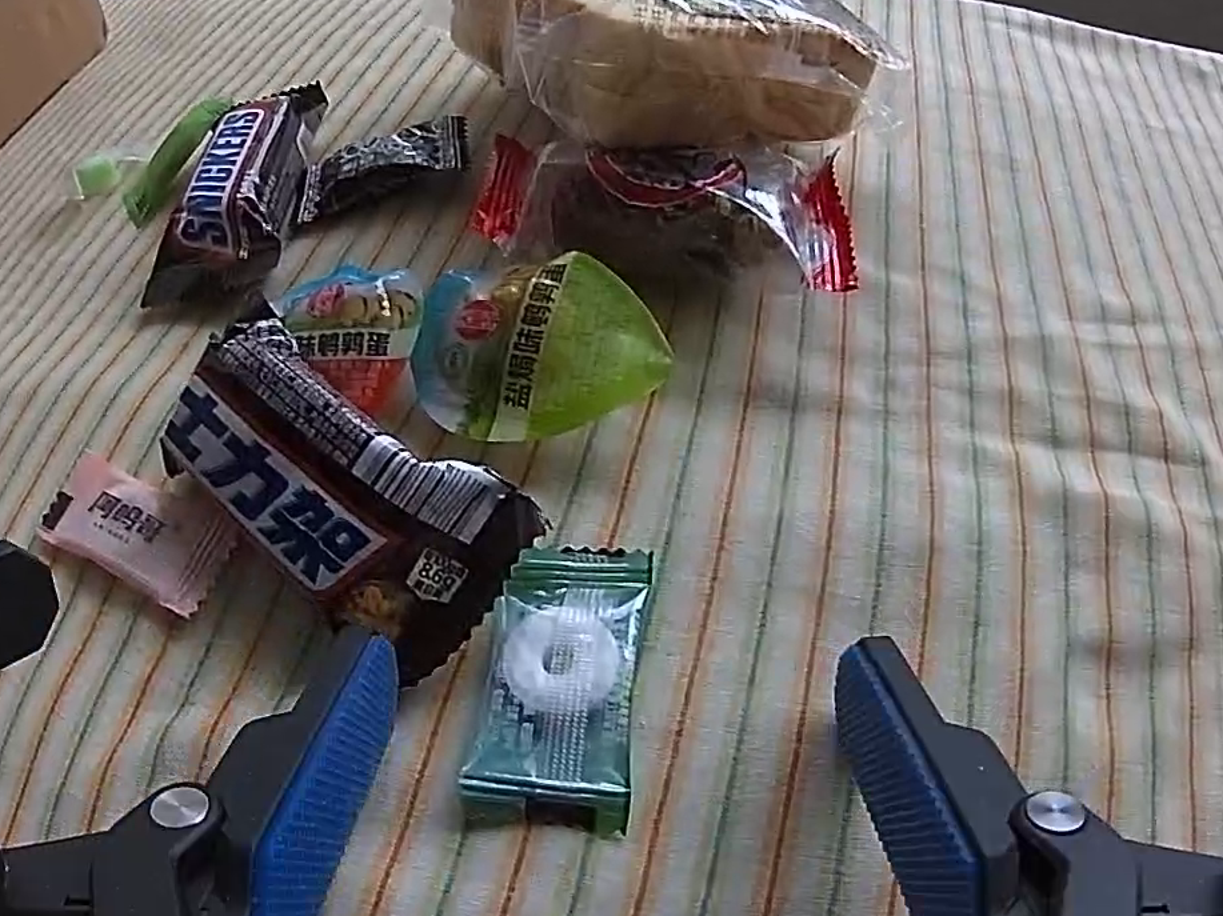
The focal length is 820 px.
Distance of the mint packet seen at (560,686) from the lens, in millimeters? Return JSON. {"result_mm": 123}
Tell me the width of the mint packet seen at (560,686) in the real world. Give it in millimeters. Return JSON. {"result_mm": 23}
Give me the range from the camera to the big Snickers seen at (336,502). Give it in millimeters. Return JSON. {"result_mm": 126}
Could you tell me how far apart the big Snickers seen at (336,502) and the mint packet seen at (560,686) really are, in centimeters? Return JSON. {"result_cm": 4.6}
